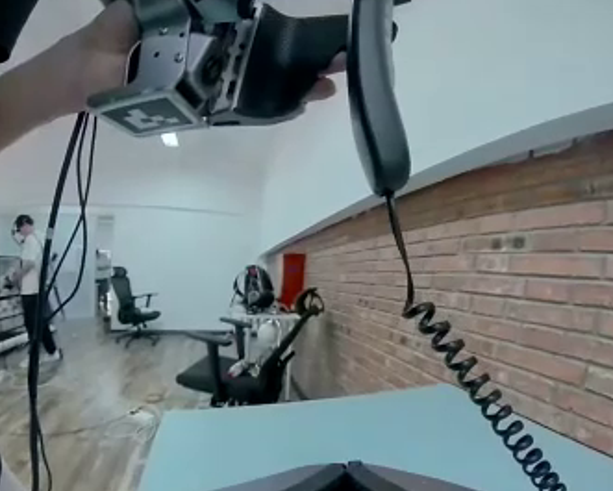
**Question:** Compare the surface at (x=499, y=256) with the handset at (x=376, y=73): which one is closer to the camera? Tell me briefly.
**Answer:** Closer: the handset at (x=376, y=73)

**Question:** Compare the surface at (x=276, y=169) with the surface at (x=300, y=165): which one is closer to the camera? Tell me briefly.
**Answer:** Closer: the surface at (x=300, y=165)

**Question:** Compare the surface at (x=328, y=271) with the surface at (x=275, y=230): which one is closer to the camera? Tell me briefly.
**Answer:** Closer: the surface at (x=328, y=271)

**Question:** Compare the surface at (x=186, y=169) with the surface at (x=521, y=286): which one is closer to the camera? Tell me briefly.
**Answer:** Closer: the surface at (x=521, y=286)

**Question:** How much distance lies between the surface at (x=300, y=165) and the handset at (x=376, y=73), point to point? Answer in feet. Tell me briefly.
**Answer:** roughly 7.6 ft

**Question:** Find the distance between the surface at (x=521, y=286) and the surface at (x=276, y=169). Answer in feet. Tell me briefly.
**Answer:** Looks like 11.2 ft.

